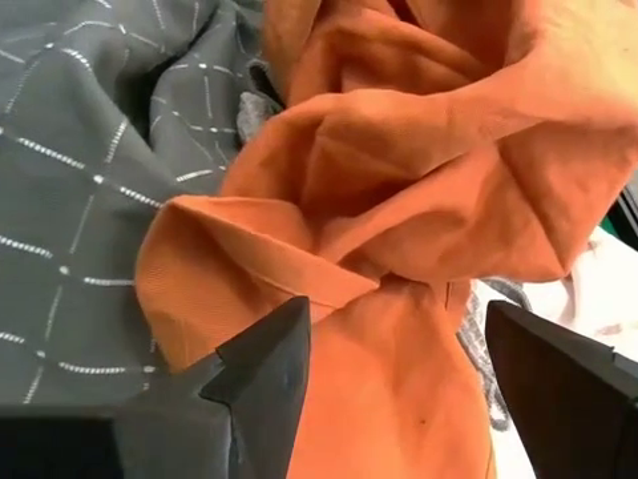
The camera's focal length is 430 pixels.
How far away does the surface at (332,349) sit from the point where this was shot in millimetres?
176 millimeters
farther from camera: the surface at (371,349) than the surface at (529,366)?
yes
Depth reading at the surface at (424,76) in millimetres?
191 millimeters
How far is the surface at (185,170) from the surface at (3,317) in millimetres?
74 millimeters
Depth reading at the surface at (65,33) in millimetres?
146 millimeters
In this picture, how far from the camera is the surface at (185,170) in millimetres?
167 millimeters
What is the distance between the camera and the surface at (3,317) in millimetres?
145 millimeters
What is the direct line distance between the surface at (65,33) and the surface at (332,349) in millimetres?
144 millimeters
